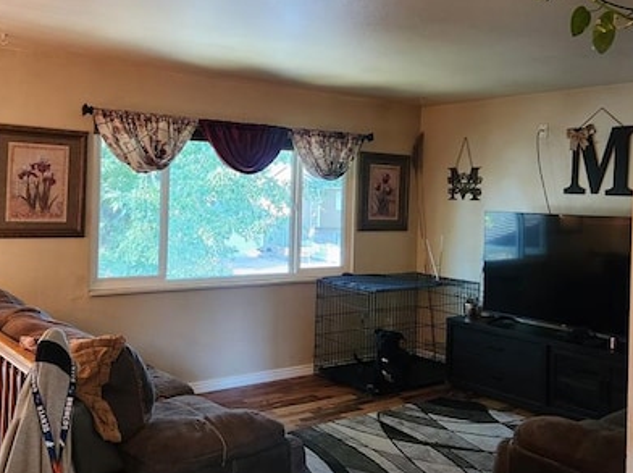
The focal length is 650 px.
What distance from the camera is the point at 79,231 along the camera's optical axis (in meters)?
4.21

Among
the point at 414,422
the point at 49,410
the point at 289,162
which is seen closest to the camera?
the point at 49,410

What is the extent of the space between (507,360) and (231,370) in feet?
6.64

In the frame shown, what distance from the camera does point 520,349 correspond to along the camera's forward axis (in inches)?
181

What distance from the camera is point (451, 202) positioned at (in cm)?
569

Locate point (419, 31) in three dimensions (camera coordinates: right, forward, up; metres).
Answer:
(0.51, 3.20, 1.02)

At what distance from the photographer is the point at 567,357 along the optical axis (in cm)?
431

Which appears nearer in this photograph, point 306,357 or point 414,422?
point 414,422

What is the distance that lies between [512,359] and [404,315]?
4.38 ft

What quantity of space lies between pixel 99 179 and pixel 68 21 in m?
1.31

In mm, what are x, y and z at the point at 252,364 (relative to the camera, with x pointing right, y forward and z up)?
(-488, 5058, -977)

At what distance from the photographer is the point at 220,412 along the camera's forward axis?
271cm

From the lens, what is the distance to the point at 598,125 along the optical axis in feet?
15.0

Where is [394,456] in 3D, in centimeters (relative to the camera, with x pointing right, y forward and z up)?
(45, 377, -125)

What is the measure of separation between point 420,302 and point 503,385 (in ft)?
4.42

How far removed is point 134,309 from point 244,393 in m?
1.02

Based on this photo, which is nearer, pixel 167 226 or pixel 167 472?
pixel 167 472

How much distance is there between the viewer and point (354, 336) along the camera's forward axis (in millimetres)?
5634

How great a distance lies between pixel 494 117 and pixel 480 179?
53 cm

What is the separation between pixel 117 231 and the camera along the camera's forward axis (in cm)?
443

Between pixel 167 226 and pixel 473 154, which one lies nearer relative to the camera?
pixel 167 226

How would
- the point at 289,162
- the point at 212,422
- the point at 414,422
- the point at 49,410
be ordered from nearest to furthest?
the point at 49,410 → the point at 212,422 → the point at 414,422 → the point at 289,162

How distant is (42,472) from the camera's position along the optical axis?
203 cm
